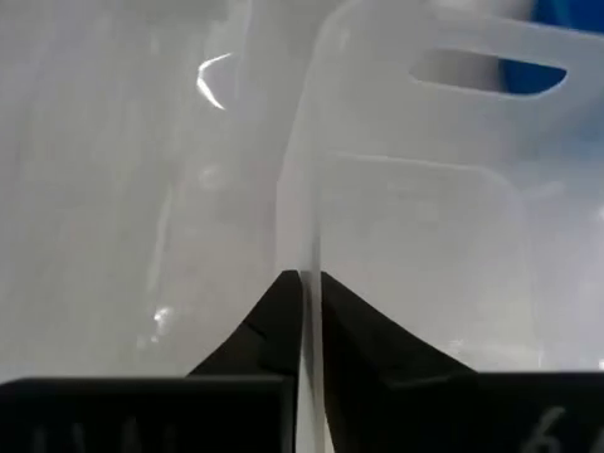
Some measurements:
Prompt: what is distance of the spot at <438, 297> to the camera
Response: About 27.2 cm.

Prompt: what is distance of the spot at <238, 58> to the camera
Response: About 28.3 cm.

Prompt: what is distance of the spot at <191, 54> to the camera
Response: About 27.5 cm.

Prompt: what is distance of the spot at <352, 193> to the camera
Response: About 27.4 cm.

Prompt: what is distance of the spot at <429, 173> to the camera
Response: About 29.2 cm.

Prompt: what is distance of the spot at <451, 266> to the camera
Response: About 28.0 cm.

